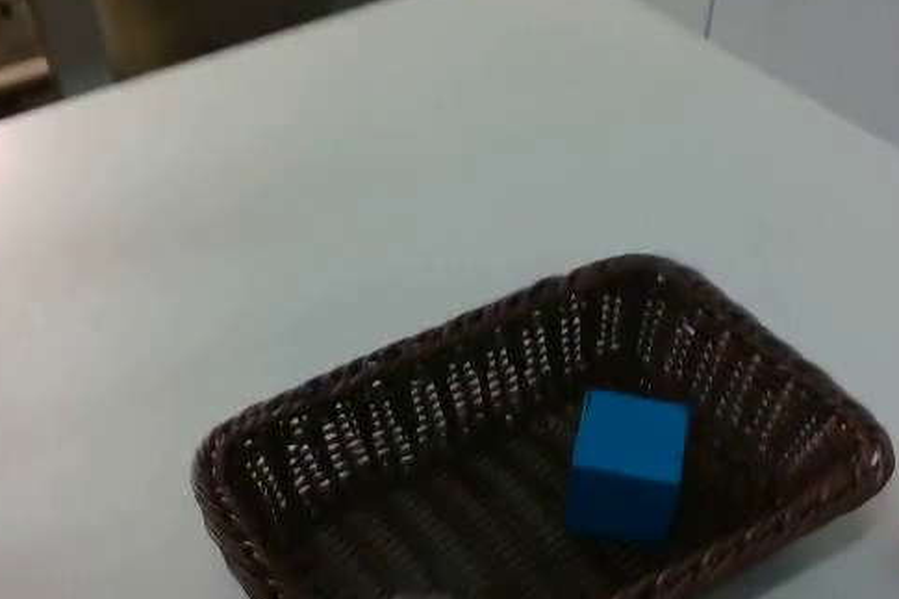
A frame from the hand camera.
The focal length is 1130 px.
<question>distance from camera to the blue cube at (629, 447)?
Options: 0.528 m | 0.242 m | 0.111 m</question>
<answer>0.528 m</answer>
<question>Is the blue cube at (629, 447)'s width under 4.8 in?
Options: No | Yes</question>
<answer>Yes</answer>
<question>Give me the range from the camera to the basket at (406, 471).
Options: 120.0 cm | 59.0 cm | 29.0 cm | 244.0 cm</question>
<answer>59.0 cm</answer>
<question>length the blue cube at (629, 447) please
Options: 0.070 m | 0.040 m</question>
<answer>0.070 m</answer>
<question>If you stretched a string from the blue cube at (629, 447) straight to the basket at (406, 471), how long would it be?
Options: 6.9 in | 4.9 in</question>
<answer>4.9 in</answer>
